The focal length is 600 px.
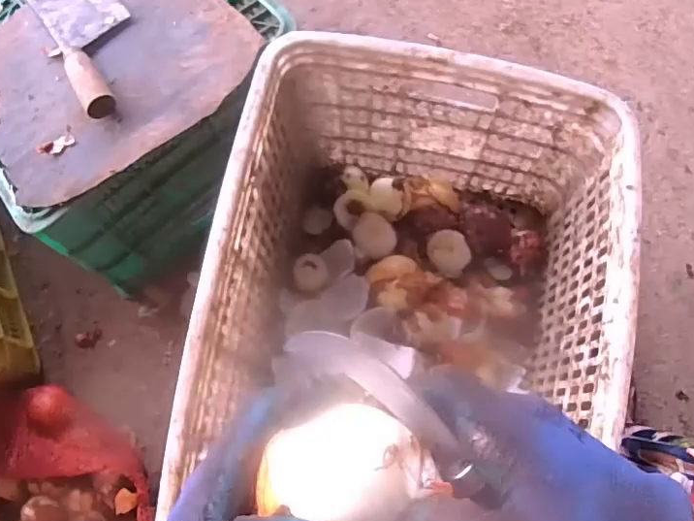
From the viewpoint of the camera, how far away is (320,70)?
58.1cm

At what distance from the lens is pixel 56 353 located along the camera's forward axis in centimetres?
76.8

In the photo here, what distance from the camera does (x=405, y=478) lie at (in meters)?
0.225

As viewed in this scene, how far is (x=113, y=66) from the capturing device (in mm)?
565

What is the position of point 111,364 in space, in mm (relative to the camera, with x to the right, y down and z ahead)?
(-314, 130, 746)

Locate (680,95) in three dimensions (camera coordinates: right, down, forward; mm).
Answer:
(551, -302, 869)

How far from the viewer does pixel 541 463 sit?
0.678 feet

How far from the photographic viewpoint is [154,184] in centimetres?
61.5

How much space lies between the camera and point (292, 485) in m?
0.225

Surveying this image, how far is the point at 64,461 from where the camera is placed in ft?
2.045

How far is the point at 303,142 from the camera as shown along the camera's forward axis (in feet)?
2.294

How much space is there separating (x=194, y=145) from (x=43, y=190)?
0.164 metres

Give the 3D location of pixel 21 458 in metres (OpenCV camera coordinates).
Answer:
(-0.398, 0.224, 0.619)
